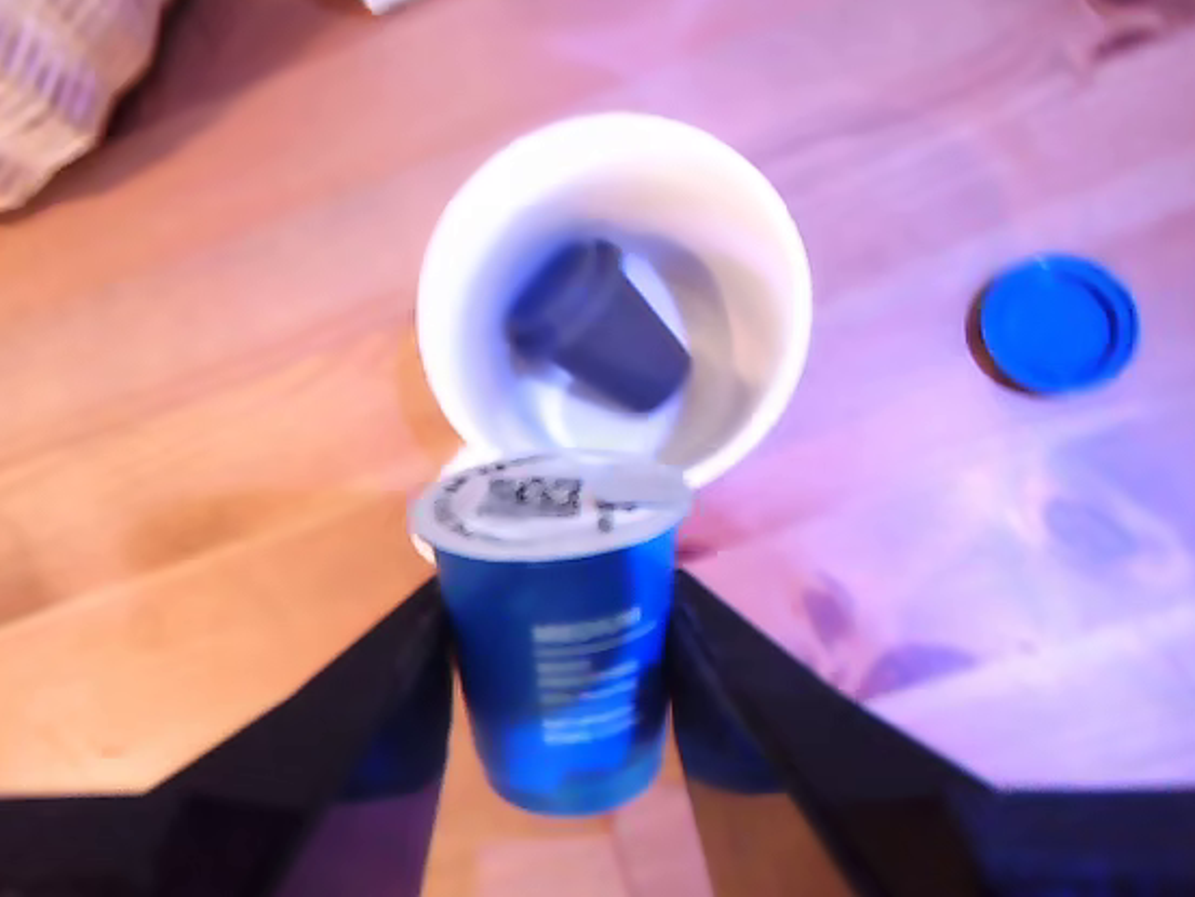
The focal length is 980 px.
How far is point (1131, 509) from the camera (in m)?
0.249
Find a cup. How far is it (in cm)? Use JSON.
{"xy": [549, 541], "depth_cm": 10.5}
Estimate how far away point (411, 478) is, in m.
0.287
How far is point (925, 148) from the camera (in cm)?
27.5
